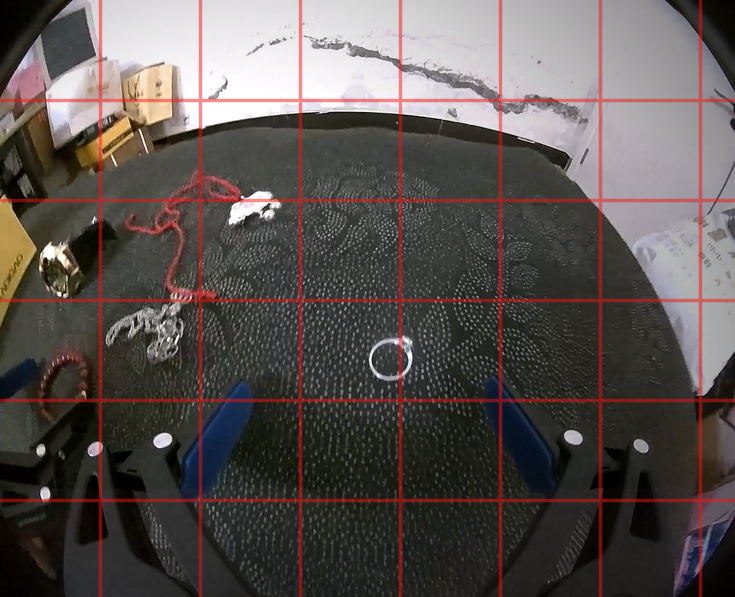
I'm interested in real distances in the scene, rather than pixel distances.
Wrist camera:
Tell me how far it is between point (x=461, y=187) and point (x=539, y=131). ~154.3 cm
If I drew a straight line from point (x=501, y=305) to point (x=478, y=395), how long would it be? ~5.4 cm
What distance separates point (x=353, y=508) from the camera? ~8.7 cm
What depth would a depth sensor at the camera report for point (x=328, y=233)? ~16.8 cm
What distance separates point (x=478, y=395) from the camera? ~11.6 cm
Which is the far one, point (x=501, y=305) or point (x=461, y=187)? point (x=461, y=187)
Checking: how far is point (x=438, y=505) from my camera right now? ~8.8 cm
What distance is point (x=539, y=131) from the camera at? ~114.6 cm
